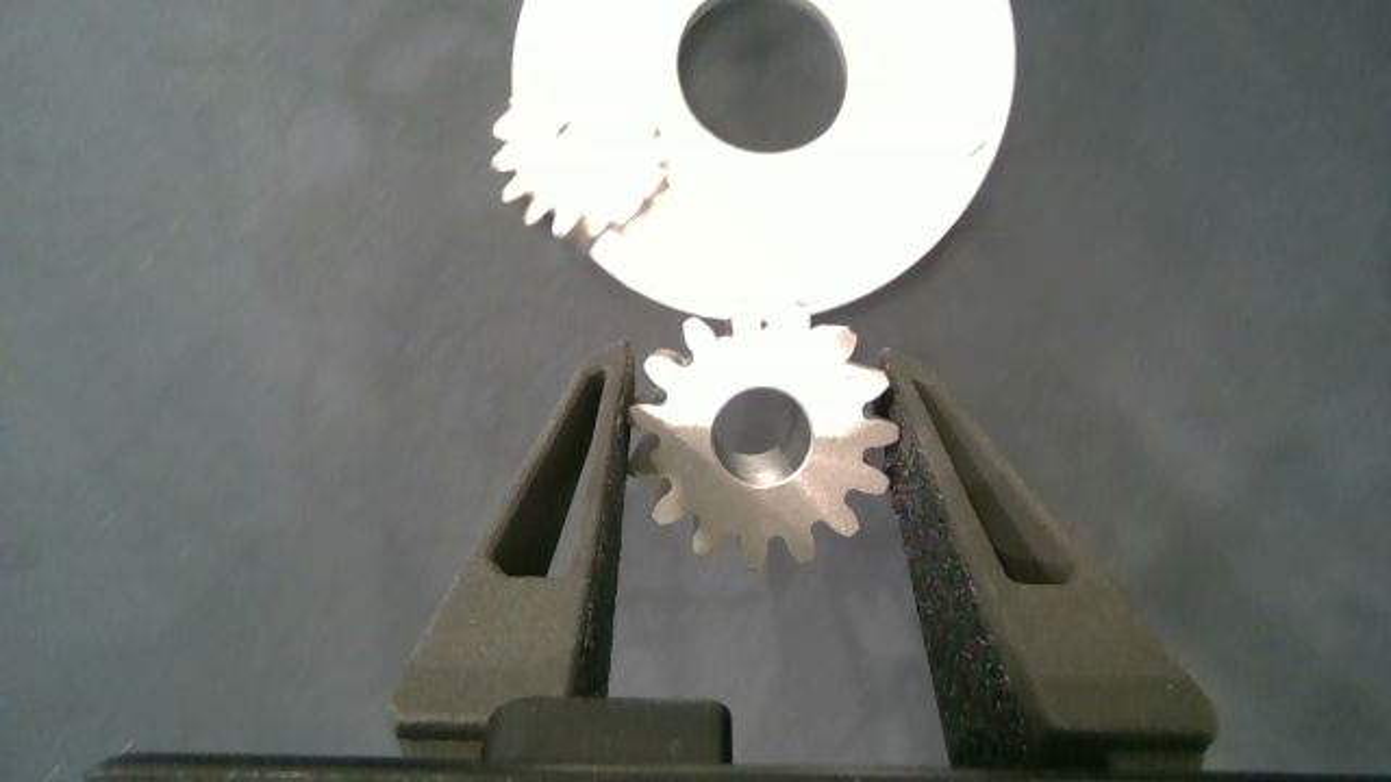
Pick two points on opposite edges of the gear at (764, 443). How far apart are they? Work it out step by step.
Real size ≈ 3.7 cm
Edges: (762, 563), (767, 322)
Apparent size = √((767 - 762)² + (563 - 322)²) = 241 px
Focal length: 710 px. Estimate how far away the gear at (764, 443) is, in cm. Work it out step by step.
Depth = focal length · real size / apparent size = 710 · 3.7 / 241 = 10.9 cm
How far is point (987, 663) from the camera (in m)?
0.07
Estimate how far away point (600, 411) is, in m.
0.10
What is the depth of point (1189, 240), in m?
0.20
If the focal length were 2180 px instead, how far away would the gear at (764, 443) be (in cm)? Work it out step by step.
Depth = focal length · real size / apparent size = 2180 · 3.7 / 241 = 33.5 cm
